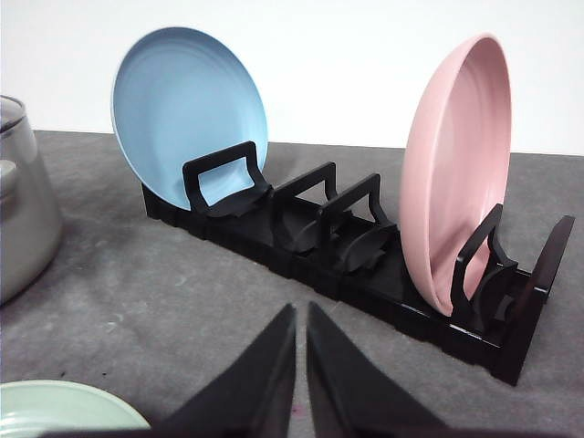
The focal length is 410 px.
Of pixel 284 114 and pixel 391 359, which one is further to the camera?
pixel 284 114

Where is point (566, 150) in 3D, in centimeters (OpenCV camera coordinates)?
(41.6, -10.6, 64.9)

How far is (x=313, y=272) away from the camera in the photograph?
35.5 centimetres

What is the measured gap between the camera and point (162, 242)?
1.406ft

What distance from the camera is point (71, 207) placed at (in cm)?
49.5

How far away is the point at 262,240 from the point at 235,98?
20.6 cm

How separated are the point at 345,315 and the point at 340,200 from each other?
96 millimetres

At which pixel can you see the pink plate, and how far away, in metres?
(455, 172), 0.356 metres

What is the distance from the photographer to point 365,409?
71mm

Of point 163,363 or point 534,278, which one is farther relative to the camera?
point 163,363

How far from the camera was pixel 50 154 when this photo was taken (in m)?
0.658

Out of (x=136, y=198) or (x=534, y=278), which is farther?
(x=136, y=198)

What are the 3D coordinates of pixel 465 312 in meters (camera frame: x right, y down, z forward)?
(0.116, 0.066, 0.290)

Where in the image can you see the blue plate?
[188, 115]

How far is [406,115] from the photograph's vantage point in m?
0.679

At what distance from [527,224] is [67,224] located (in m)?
0.513

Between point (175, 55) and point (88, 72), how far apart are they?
0.381m

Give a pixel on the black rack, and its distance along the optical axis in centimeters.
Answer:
(366, 265), 37.2 centimeters

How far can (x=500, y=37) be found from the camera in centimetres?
60.0

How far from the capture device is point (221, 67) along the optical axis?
0.487 meters
